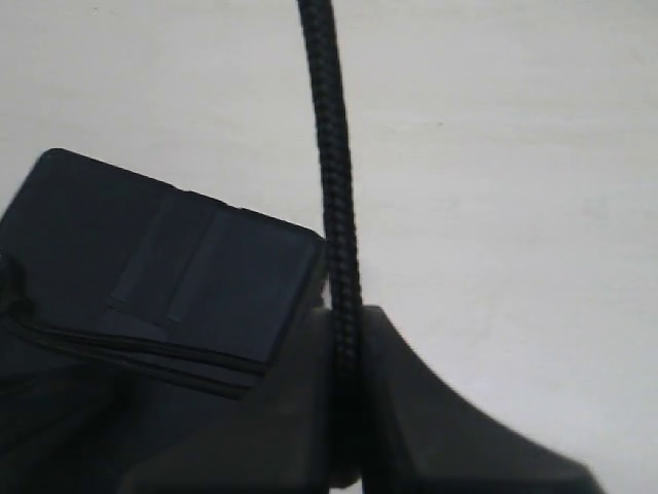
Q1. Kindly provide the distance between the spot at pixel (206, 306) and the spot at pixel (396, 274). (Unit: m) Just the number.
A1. 0.133

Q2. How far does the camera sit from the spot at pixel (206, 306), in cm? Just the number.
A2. 30.0

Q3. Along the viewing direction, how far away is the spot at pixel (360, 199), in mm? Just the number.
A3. 380

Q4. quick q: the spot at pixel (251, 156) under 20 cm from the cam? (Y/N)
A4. N

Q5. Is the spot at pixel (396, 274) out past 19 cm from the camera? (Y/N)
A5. Y

